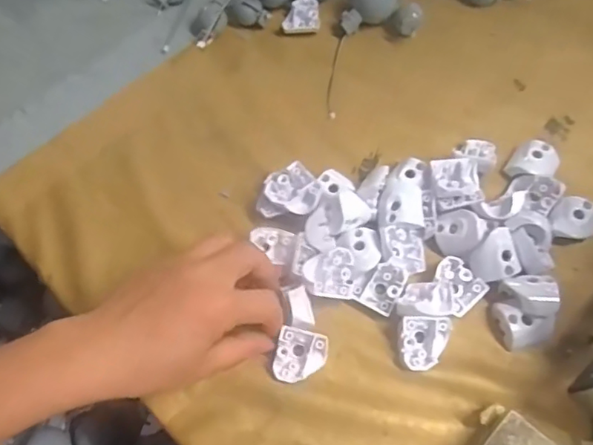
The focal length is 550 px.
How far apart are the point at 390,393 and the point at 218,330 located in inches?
4.56

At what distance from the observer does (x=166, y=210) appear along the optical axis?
0.390 meters

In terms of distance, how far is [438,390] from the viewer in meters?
0.341

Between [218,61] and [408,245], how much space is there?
215 mm

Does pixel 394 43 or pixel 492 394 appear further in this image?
pixel 394 43

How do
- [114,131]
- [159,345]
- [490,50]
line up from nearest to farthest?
[159,345] < [114,131] < [490,50]

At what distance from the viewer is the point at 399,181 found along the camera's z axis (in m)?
0.388

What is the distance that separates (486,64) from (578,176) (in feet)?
0.399

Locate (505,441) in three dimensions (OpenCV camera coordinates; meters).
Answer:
(0.115, 0.120, 0.308)

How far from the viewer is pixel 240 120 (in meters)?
0.426

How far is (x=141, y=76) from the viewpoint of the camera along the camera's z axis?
1.467 ft

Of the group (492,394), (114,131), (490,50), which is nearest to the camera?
(492,394)

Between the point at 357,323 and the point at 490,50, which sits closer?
the point at 357,323

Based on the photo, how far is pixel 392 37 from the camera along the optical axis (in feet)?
1.553

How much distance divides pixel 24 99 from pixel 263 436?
1.040 ft

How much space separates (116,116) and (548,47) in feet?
1.182

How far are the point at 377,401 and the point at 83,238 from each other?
225 mm

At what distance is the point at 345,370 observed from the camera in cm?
34.8

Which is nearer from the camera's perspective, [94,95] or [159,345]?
[159,345]

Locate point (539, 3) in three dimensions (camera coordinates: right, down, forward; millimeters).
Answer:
(212, -192, 485)

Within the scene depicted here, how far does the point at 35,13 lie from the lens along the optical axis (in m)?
0.474

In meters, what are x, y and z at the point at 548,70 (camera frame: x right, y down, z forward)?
(0.206, -0.125, 0.457)

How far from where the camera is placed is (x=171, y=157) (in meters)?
0.409
